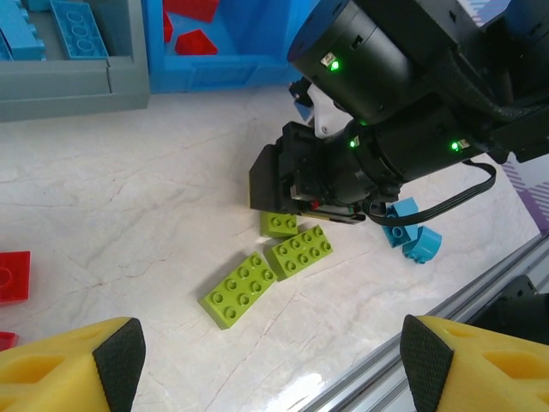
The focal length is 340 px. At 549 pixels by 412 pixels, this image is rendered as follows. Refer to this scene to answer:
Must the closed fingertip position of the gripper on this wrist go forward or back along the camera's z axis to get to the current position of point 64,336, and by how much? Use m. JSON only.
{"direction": "back", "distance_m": 0.017}

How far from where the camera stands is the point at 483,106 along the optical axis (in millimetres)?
158

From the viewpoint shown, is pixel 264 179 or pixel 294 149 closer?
pixel 294 149

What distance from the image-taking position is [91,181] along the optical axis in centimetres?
27.9

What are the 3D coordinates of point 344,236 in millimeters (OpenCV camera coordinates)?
(84, 33, 379)

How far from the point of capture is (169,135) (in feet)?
1.080

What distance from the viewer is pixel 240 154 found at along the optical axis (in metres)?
0.359

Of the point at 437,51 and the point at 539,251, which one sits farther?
the point at 539,251

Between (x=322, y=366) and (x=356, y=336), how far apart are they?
51mm

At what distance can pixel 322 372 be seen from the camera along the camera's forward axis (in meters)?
0.305

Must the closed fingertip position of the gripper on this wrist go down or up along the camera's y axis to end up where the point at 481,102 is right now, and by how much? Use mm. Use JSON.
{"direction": "up", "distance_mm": 84}

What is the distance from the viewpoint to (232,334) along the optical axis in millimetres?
283

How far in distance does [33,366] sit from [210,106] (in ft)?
1.078

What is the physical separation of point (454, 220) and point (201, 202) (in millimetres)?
372

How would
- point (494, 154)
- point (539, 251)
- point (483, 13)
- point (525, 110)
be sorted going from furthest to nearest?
point (483, 13)
point (539, 251)
point (494, 154)
point (525, 110)

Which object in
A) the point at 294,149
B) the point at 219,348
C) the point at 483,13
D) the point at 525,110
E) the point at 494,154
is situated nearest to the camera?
the point at 525,110

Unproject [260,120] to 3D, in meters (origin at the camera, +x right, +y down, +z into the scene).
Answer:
(-0.011, -0.100, 0.389)

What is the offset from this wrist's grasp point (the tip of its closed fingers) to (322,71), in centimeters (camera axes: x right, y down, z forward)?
(2.6, -10.4, 7.8)

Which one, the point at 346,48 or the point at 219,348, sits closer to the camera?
the point at 346,48

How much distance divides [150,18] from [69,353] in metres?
0.265

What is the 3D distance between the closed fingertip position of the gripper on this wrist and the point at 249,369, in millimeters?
211

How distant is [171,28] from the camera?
35.3 centimetres

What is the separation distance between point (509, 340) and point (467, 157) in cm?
14.4

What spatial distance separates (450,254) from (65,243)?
44.8 centimetres

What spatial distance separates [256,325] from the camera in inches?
11.63

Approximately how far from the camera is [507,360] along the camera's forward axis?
0.069 metres

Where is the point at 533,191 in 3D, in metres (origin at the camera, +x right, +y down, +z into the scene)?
(0.515, -0.030, 0.651)
